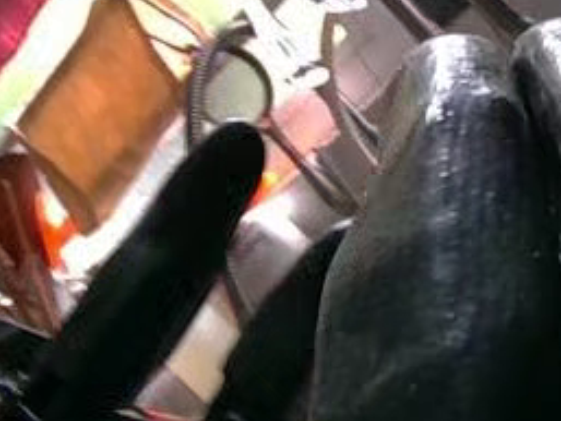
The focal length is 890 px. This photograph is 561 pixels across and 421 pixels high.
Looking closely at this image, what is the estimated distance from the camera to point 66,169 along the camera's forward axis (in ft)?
2.57

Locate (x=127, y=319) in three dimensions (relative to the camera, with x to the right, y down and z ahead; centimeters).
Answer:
(-3.5, 2.5, 21.7)

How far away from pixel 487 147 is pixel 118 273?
0.535 ft

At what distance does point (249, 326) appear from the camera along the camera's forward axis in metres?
0.25

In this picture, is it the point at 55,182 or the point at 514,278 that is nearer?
the point at 514,278

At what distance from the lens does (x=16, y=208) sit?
30.51 inches

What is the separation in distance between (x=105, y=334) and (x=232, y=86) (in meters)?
0.45

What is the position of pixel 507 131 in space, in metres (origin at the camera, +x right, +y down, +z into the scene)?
(0.018, -0.006, 0.069)

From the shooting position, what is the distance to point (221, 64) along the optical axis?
0.65 metres

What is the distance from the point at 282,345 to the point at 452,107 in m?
0.18

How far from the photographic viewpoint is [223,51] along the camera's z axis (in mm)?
641

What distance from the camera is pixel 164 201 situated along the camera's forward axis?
8.74 inches

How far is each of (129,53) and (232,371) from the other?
0.51m

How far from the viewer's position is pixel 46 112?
0.78 metres

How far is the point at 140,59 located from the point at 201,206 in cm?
51.6

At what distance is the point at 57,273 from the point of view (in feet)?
2.60

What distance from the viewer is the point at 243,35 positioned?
2.137 feet

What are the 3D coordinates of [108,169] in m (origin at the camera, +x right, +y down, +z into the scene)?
(-0.143, -0.037, 0.765)
